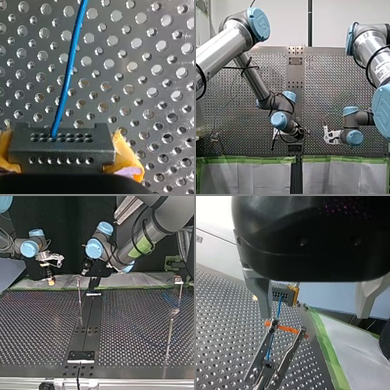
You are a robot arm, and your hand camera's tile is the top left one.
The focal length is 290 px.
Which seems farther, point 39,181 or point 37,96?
point 37,96

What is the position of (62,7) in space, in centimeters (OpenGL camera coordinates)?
(-3.0, 7.6, -25.0)

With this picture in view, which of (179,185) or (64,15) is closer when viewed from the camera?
(64,15)

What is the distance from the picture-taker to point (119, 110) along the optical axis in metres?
0.273

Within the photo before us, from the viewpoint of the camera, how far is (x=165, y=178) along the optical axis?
0.289 meters

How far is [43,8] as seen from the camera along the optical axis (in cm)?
25.2

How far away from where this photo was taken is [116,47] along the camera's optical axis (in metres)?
0.257

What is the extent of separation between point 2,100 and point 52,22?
0.294 feet

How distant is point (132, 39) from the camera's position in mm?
255

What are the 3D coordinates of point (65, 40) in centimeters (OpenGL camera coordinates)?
(-2.8, 4.9, -25.8)

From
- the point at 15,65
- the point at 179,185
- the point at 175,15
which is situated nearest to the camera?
the point at 175,15

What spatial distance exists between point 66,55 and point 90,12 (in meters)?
0.042

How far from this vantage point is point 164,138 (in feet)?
0.916

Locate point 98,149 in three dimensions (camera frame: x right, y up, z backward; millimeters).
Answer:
(1, -20, -112)

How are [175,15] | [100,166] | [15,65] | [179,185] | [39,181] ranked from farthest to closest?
[179,185], [15,65], [175,15], [100,166], [39,181]

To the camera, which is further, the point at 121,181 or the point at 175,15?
the point at 175,15

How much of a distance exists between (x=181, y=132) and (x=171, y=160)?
0.028m

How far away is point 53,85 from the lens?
27.0cm

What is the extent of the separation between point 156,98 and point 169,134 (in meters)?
0.036

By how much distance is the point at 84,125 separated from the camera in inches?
11.02

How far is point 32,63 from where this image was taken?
0.267 m

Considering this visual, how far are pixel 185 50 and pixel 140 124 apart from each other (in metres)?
0.074

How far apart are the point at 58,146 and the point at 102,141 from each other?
1.7cm
